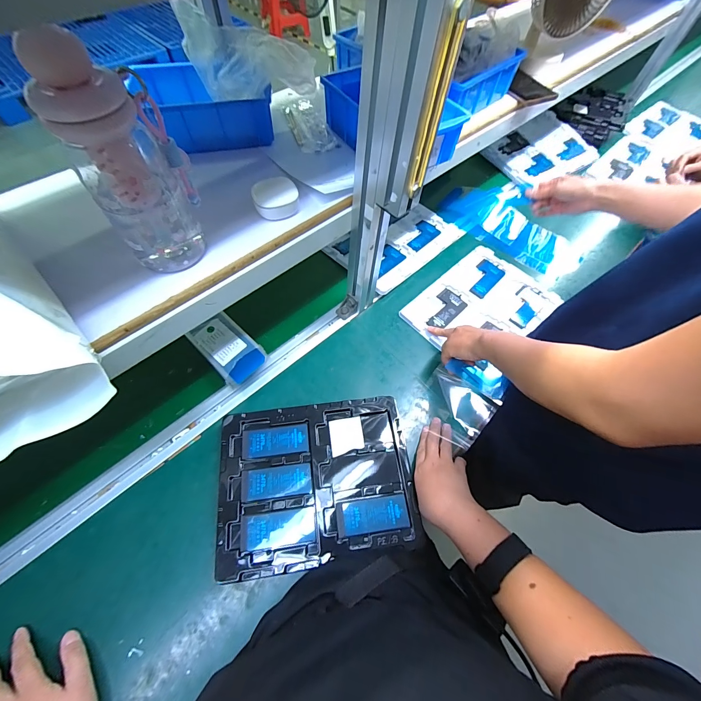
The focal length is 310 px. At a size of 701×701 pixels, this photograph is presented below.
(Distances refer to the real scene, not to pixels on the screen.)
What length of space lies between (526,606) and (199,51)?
79.4 cm

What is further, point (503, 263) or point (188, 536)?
point (503, 263)

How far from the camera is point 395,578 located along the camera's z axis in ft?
1.131

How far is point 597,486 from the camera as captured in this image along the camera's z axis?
0.392 m

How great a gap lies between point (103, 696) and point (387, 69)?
73.0cm

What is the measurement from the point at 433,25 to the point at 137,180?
0.272m

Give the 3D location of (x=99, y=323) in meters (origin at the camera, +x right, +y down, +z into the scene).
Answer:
(-0.264, -0.028, 0.329)

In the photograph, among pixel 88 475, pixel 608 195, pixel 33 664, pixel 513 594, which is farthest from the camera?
pixel 608 195

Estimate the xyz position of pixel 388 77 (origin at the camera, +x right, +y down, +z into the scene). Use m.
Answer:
(0.035, -0.256, 0.294)

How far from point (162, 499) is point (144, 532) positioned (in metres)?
0.043

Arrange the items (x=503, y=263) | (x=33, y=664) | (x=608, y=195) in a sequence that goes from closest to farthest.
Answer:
(x=33, y=664) → (x=608, y=195) → (x=503, y=263)

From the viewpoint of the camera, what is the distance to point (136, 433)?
49.3 centimetres

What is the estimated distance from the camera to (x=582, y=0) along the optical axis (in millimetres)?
546

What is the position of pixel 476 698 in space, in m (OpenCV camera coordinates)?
(0.068, 0.187, 0.168)

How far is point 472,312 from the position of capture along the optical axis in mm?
639

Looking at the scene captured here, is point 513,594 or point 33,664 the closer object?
point 513,594

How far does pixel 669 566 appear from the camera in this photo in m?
1.172

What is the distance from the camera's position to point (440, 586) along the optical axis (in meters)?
0.360

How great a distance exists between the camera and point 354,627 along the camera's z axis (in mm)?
263

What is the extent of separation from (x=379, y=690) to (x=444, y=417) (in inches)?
15.20

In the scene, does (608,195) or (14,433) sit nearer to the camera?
(14,433)

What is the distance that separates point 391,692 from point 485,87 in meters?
0.750

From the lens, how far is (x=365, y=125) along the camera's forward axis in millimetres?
345
